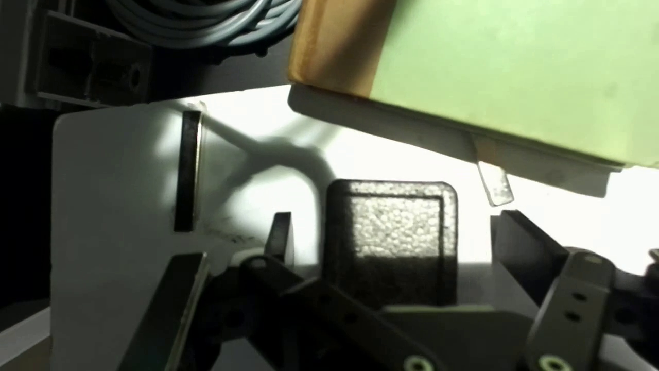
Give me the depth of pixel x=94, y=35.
0.199 m.
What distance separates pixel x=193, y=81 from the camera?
0.206 m.
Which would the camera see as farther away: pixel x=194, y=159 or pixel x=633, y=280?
Pixel x=194, y=159.
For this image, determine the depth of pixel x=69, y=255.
0.193 m.
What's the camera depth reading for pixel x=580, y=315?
0.085 m.
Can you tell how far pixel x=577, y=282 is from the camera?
0.098 m.
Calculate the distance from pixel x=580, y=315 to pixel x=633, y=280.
0.045 m.
